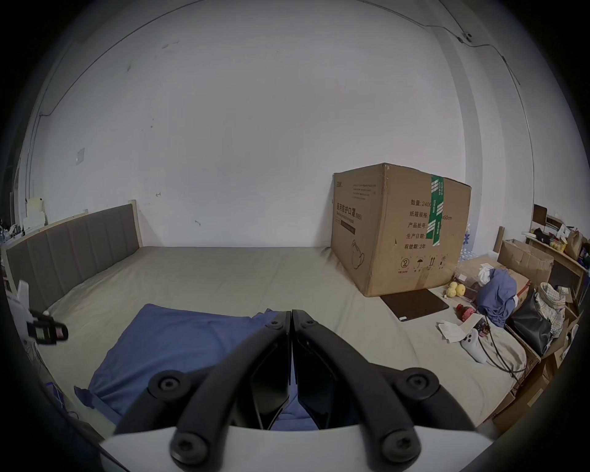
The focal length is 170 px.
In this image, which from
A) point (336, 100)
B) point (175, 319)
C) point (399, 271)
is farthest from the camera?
point (336, 100)

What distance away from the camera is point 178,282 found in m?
0.66

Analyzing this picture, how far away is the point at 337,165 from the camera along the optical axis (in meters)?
1.06

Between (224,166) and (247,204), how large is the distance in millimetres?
296

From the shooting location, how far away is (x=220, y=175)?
1023 mm

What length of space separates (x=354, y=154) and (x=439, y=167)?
82.4 cm

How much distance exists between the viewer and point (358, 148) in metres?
1.03

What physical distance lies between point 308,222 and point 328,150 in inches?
19.36

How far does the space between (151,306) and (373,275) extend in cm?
84.3

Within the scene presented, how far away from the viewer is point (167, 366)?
272 millimetres

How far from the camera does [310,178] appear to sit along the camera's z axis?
1072 millimetres

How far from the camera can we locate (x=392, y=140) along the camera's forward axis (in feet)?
3.31

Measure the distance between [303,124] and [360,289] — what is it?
1000mm

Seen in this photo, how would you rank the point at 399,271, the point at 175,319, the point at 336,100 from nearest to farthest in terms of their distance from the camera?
the point at 175,319, the point at 399,271, the point at 336,100

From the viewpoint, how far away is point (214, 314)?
50.2 cm

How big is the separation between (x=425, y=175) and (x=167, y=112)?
1.61m

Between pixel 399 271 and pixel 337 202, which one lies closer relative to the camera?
pixel 399 271

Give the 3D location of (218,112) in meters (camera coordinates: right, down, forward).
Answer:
(-0.505, -0.824, 0.894)

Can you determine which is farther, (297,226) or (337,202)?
(297,226)

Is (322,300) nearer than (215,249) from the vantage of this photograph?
Yes

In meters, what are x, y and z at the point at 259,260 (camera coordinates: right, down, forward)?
(-0.193, 0.132, 0.935)

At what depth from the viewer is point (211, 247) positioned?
1.12 meters

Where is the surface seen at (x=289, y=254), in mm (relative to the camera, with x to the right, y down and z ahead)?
(-36, 106, 1045)
